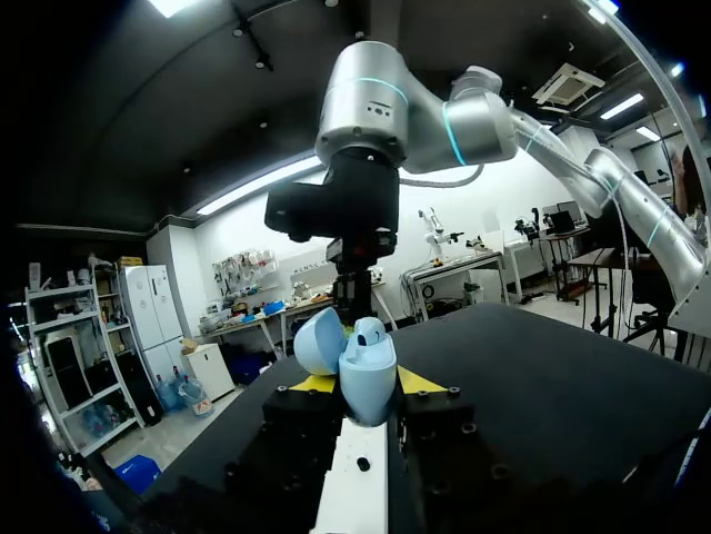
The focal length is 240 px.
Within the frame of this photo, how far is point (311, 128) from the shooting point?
8.634ft

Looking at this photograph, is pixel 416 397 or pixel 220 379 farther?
pixel 220 379

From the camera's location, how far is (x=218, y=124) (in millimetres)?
2030

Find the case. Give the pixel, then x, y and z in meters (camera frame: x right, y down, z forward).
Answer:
(363, 363), at (-0.003, 0.035, 0.096)

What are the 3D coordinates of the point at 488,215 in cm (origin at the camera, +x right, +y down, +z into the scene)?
(162.5, -90.4, 290.5)

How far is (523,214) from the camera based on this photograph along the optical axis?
2895 millimetres

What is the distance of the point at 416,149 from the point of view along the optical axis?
0.855 feet

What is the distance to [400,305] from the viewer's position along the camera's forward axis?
3060mm

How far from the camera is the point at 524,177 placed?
9.466 feet

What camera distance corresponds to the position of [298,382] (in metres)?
0.457

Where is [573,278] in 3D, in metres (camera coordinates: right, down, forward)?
(2.857, -0.019, 2.405)

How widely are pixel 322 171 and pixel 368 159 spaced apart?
337.4 cm

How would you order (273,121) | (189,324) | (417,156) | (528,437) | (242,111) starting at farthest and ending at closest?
(189,324)
(273,121)
(242,111)
(417,156)
(528,437)

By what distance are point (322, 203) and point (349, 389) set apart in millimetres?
133

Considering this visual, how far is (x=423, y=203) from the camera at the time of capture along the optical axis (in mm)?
2993

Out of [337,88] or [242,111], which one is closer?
[337,88]

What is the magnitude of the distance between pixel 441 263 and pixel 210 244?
3.544 m

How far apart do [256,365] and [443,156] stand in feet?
9.483
